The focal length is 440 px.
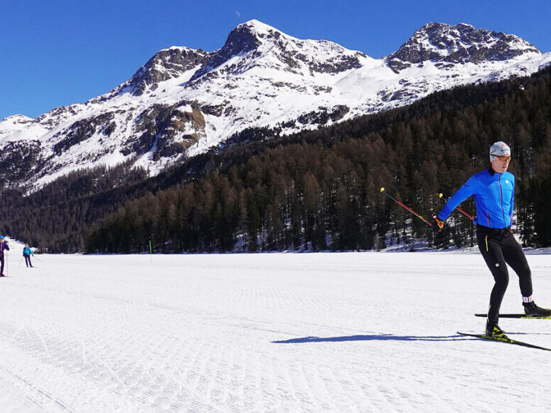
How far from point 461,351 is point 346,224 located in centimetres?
5999

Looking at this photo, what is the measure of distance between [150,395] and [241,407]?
843 mm

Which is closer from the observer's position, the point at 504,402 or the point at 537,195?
the point at 504,402

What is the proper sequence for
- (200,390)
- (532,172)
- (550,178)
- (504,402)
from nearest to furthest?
(504,402), (200,390), (550,178), (532,172)

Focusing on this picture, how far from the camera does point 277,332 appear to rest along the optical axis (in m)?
5.68

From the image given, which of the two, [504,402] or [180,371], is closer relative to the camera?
[504,402]

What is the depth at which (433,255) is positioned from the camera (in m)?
28.5

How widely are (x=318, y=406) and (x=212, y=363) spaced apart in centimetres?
155

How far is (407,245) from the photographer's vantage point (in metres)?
56.1

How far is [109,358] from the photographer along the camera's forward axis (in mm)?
4764

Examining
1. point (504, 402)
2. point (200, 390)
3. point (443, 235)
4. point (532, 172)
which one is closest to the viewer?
point (504, 402)

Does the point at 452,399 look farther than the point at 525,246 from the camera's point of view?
No

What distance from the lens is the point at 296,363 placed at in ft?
13.7

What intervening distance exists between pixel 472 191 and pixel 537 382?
88.6 inches

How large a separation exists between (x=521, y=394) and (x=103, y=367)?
3733 mm

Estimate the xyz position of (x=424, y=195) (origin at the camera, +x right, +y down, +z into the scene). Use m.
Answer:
(20.60, -1.46, 59.16)

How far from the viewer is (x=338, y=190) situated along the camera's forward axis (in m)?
73.2

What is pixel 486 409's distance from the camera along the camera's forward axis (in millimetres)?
2849

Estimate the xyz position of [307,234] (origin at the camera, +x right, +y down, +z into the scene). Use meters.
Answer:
(5.35, 4.51, 71.56)

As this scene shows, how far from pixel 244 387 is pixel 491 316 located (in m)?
2.98

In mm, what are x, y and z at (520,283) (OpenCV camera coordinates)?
(2921, 918, 5062)

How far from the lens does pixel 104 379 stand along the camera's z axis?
4.05m

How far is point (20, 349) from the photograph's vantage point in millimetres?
5314
